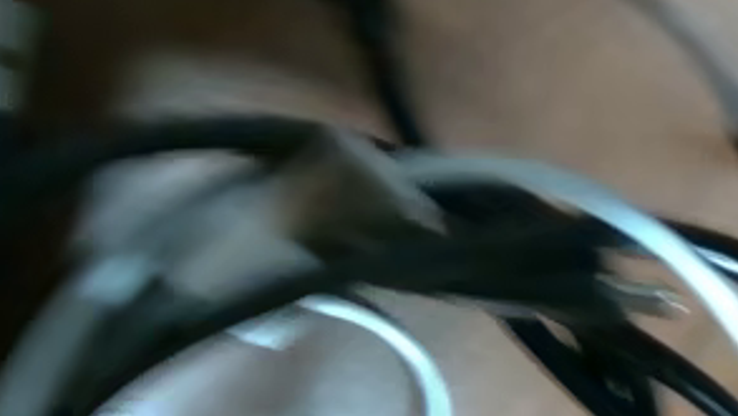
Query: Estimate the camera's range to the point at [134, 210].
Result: 11.5 centimetres
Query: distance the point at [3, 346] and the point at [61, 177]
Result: 2.3 centimetres
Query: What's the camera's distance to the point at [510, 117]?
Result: 14.8 centimetres
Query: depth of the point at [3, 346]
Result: 11.1 centimetres
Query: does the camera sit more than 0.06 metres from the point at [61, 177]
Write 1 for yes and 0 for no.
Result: 1
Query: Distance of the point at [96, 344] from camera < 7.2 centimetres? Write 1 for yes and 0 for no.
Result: 0
